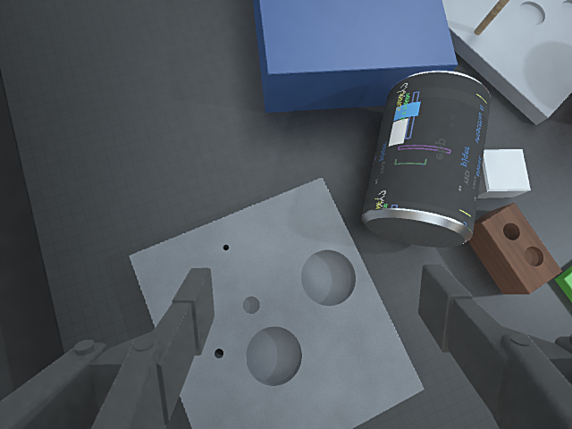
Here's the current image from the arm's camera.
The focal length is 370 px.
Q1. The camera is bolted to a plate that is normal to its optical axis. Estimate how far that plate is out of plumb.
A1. 76 degrees

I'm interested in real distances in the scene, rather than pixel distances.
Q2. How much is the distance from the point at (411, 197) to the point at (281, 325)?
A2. 123 mm

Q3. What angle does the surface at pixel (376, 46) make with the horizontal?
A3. 0 degrees

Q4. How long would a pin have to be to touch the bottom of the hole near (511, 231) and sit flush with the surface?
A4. 11 mm

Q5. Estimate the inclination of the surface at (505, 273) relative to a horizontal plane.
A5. 90 degrees

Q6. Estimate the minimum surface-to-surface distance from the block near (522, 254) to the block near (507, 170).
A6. 11 mm

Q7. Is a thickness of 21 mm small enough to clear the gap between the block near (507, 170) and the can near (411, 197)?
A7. No

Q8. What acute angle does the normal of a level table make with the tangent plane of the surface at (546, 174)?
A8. 90 degrees

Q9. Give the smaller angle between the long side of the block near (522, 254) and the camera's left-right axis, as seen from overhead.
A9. 60 degrees

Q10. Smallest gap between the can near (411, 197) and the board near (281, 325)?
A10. 12 mm

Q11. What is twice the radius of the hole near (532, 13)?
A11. 26 mm

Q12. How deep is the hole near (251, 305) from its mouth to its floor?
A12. 5 mm

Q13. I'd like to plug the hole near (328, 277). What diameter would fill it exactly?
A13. 40 mm

